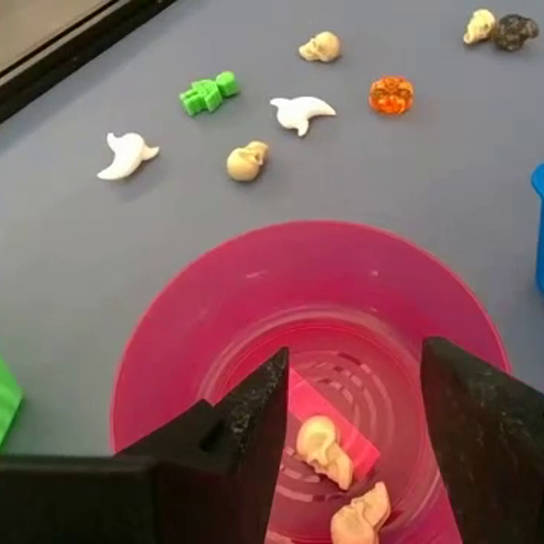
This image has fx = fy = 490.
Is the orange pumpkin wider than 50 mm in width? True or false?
False.
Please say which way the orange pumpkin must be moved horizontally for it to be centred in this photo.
left
